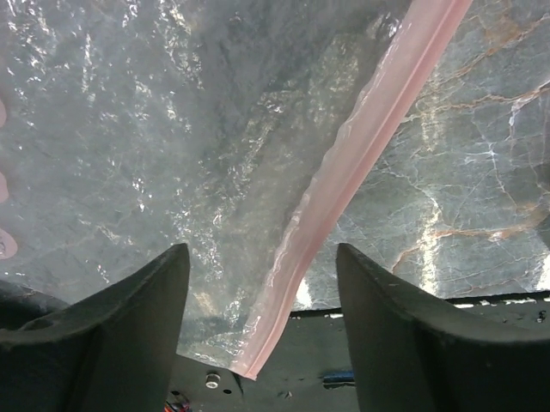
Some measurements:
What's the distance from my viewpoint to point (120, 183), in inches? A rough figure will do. 7 inches
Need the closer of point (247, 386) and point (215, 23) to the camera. point (215, 23)
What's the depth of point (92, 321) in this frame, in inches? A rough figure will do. 3 inches
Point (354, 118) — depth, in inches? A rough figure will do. 6 inches
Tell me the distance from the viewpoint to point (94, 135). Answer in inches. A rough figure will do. 6 inches
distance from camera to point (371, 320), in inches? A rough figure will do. 4 inches
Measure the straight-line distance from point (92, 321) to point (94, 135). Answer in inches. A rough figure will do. 4 inches
